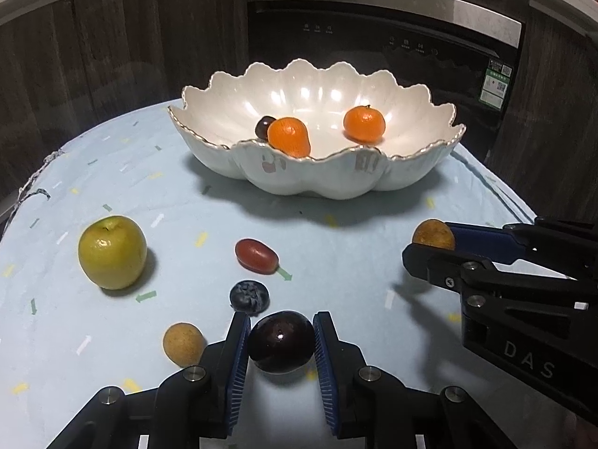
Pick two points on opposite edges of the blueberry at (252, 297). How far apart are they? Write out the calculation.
Actual span: about 2.2 cm
Edge pixels: (229, 297), (269, 297)
Span in the image = 269 - 229 = 40 px
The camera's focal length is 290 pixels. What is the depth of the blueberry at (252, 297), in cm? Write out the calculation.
Distance = focal length * actual span / span in the image = 290 * 2.2 / 40 = 15.9 cm
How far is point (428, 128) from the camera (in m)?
0.26
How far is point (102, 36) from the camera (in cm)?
34.5
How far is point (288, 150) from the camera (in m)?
0.23
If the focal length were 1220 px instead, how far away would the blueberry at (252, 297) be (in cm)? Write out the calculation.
Distance = focal length * actual span / span in the image = 1220 * 2.2 / 40 = 67.1 cm
